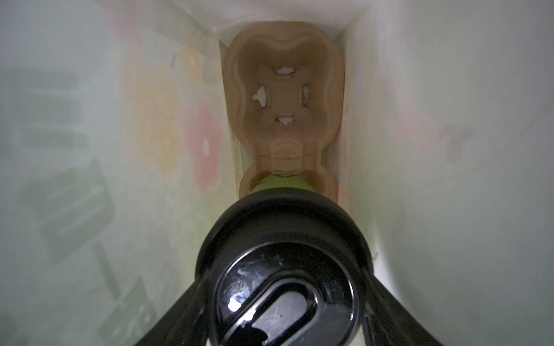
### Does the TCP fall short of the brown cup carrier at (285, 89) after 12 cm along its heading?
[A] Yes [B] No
A

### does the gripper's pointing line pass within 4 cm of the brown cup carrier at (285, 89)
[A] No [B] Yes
A

